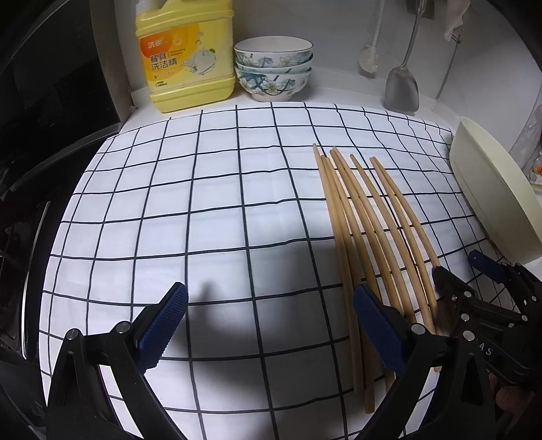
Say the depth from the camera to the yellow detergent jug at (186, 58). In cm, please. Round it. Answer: Depth: 20 centimetres.
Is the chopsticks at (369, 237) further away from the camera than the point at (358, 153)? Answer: No.
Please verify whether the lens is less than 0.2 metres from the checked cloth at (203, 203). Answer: Yes.
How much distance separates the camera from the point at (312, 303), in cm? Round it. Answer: Estimated at 13 centimetres.
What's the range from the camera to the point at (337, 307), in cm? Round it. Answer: The point at (337, 307) sits about 13 centimetres away.
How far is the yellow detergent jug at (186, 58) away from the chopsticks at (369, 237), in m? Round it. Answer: 0.31 metres
